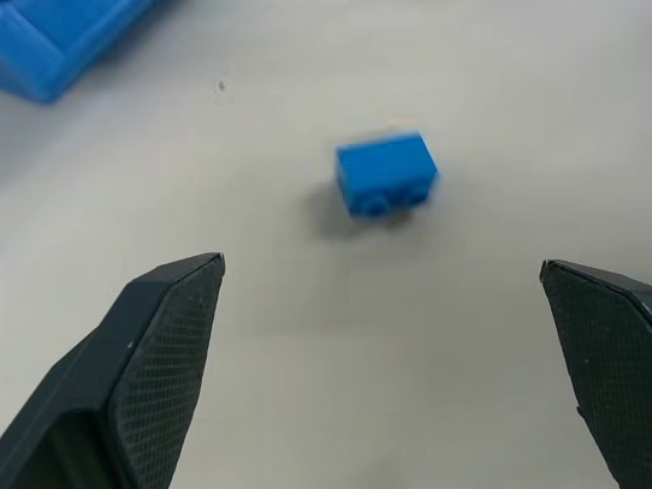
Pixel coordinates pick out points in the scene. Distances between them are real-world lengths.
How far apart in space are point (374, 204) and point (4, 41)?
13.3cm

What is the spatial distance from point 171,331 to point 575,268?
0.242 feet

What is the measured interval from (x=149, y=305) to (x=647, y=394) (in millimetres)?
73

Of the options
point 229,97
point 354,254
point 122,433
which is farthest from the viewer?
point 229,97

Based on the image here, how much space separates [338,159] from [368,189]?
0.017 m

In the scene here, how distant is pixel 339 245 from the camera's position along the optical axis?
15.6cm

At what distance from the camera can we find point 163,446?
0.071m

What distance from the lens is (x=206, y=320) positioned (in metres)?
0.093

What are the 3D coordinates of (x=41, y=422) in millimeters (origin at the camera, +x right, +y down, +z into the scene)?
(-33, 21, 56)

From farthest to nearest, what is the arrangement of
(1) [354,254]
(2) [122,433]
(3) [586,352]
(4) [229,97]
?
1. (4) [229,97]
2. (1) [354,254]
3. (3) [586,352]
4. (2) [122,433]

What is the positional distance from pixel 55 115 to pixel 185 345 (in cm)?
16.1

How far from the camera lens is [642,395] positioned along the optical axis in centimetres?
6.6

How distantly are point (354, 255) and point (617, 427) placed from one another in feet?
0.304

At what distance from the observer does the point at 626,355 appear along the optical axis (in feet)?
0.229

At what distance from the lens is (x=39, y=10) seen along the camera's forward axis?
0.532ft

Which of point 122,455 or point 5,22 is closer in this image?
point 122,455

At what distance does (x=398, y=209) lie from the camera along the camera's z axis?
0.166 m

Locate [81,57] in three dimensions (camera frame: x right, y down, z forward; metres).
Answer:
(-0.088, -0.068, 0.173)

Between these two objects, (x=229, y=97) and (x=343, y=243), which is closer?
(x=343, y=243)

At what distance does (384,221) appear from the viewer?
163mm

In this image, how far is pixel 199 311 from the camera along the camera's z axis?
88 mm

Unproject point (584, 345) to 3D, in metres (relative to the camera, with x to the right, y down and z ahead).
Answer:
(0.046, 0.018, 0.082)
